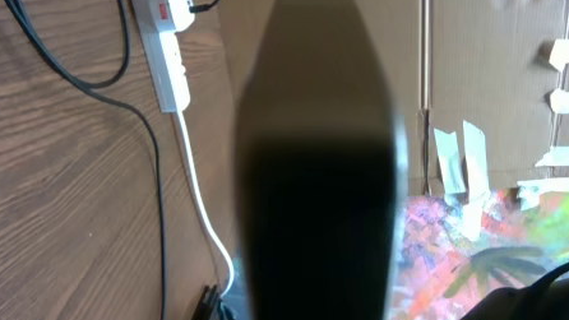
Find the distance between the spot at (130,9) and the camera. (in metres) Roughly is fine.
The spot at (130,9) sits about 0.51 metres away.
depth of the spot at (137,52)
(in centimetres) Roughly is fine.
Depth: 52 centimetres.
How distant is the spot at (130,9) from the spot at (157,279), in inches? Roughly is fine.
roughly 13 inches
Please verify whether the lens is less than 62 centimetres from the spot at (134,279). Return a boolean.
True
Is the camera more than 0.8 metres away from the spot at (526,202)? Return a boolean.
True
